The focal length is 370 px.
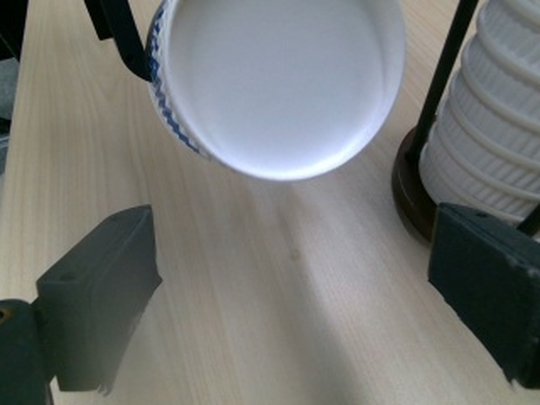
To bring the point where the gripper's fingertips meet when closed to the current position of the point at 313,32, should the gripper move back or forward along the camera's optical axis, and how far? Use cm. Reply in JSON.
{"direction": "back", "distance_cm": 1.9}

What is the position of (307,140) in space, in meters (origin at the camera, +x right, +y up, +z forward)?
(0.010, 0.017, 0.100)

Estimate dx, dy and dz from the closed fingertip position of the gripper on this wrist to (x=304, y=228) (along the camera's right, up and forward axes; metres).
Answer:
(0.012, -0.007, 0.078)

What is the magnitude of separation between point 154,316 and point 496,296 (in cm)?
13.8

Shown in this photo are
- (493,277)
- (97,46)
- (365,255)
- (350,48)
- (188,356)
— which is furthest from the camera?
(97,46)

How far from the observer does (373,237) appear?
185 mm

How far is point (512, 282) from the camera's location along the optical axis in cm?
7.1

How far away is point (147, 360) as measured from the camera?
15.5 cm

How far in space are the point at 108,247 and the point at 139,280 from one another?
1.4cm

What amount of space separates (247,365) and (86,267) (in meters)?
0.105

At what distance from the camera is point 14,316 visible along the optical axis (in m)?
0.059

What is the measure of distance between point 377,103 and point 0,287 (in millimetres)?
192

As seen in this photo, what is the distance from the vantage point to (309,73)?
9.7 centimetres

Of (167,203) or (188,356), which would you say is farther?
(167,203)

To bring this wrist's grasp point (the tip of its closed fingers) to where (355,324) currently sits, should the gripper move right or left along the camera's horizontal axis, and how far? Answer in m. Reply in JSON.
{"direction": "right", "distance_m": 0.031}

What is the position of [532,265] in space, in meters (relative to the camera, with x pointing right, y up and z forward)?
(0.048, -0.012, 0.068)

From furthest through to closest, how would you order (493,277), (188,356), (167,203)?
(167,203) → (188,356) → (493,277)

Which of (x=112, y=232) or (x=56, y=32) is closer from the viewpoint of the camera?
(x=112, y=232)

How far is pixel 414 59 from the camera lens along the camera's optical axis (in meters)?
0.270

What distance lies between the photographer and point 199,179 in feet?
0.697

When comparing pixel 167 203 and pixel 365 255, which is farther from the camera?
pixel 167 203

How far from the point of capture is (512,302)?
0.071 m

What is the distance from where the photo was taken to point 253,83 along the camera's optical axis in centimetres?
9.4

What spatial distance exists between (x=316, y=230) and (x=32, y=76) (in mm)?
260

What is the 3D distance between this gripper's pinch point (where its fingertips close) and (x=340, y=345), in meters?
0.073

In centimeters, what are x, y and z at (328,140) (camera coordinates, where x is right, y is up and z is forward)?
(1.6, 1.7, 10.1)
